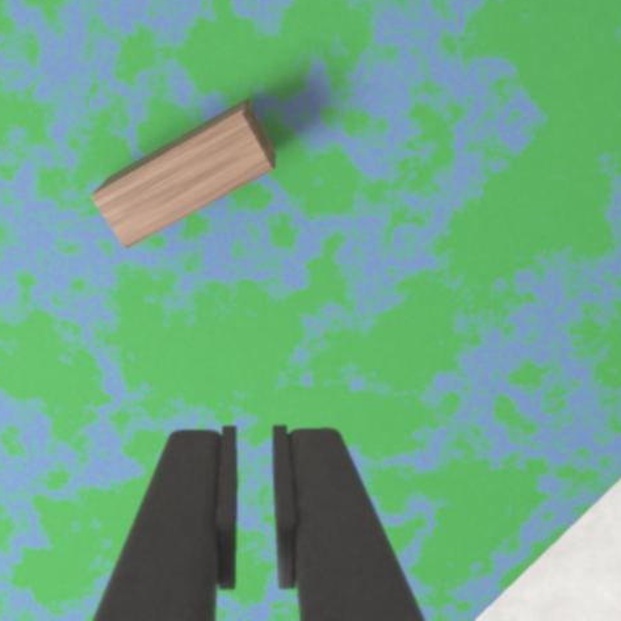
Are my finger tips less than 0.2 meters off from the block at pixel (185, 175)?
No

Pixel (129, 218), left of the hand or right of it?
For pixel (129, 218), it's left.

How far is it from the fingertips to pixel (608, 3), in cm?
About 37.1 centimeters straight-line.

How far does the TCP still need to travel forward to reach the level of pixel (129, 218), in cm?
Around 28.6 centimeters to go.

